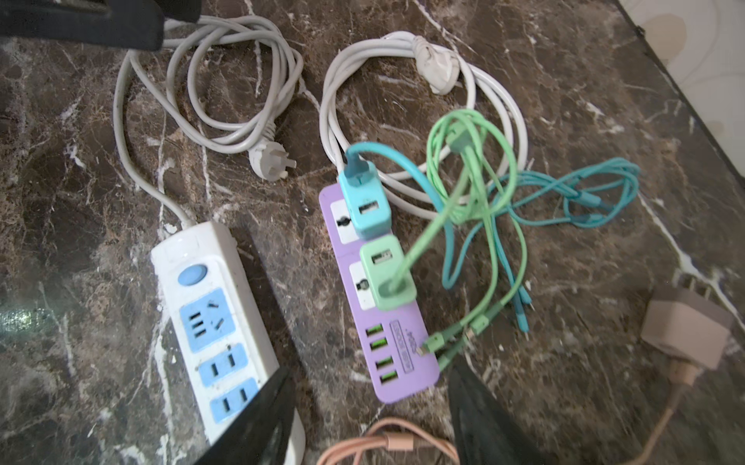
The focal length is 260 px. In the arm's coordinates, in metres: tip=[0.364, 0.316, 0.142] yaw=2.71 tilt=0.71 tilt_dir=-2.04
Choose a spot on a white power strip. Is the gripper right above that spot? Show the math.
White power strip: pixel (231, 362)
Spot straight below the gripper: (366, 339)
Gap right in the picture ≈ -0.096 m
Gap up in the picture ≈ -0.013 m
Picture right, in the arm's axes = (cos(yaw), sin(yaw)) = (cos(2.71), sin(2.71)) = (-0.908, 0.418)
Picture up, in the arm's axes = (-sin(yaw), cos(yaw)) = (-0.418, -0.908)
Move = gap right × picture right + gap up × picture up = -0.096 × (-0.908, 0.418) + (-0.013) × (-0.418, -0.908) = (0.093, -0.028) m
Goal = tip + move = (0.364, 0.316) + (0.093, -0.028) = (0.457, 0.288) m
Length of the move = √(0.093² + (-0.028)²) = 0.097 m
Lined up (within 0.02 m)? 0.097 ≥ 0.02, so no
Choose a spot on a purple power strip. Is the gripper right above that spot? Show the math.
Purple power strip: pixel (404, 331)
Spot straight below the gripper: (366, 339)
Gap right in the picture ≈ 0.029 m
Gap up in the picture ≈ 0.004 m
Picture right, in the arm's axes = (cos(yaw), sin(yaw)) = (cos(2.71), sin(2.71)) = (-0.908, 0.418)
Picture up, in the arm's axes = (-sin(yaw), cos(yaw)) = (-0.418, -0.908)
Move = gap right × picture right + gap up × picture up = 0.029 × (-0.908, 0.418) + 0.004 × (-0.418, -0.908) = (-0.028, 0.008) m
Goal = tip + move = (0.364, 0.316) + (-0.028, 0.008) = (0.336, 0.324) m
Length of the move = √((-0.028)² + 0.008²) = 0.029 m
Lined up (within 0.02 m)? 0.029 ≥ 0.02, so no
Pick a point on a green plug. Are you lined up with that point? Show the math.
Green plug: pixel (381, 254)
Spot straight below the gripper: (366, 339)
Gap right in the picture ≈ 0.009 m
Gap up in the picture ≈ 0.052 m
Picture right, in the arm's axes = (cos(yaw), sin(yaw)) = (cos(2.71), sin(2.71)) = (-0.908, 0.418)
Picture up, in the arm's axes = (-sin(yaw), cos(yaw)) = (-0.418, -0.908)
Move = gap right × picture right + gap up × picture up = 0.009 × (-0.908, 0.418) + 0.052 × (-0.418, -0.908) = (-0.030, -0.043) m
Goal = tip + move = (0.364, 0.316) + (-0.030, -0.043) = (0.334, 0.273) m
Length of the move = √((-0.030)² + (-0.043)²) = 0.052 m
Lined up (within 0.02 m)? 0.052 ≥ 0.02, so no
